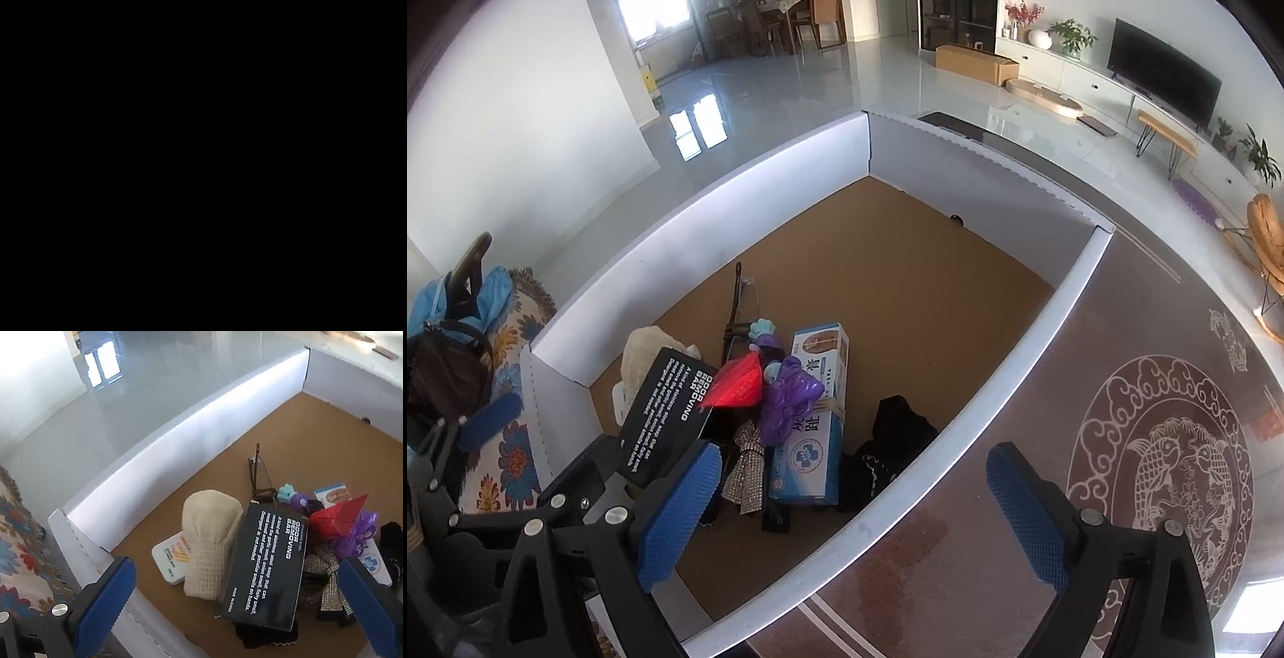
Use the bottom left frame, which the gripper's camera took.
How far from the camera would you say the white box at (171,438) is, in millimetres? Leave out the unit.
284

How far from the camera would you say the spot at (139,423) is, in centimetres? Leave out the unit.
145.1

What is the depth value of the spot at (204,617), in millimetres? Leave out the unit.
230

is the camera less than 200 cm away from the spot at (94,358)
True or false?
false

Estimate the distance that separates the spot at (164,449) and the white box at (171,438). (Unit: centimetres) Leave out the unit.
1.7

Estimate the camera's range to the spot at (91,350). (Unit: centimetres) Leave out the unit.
262.9

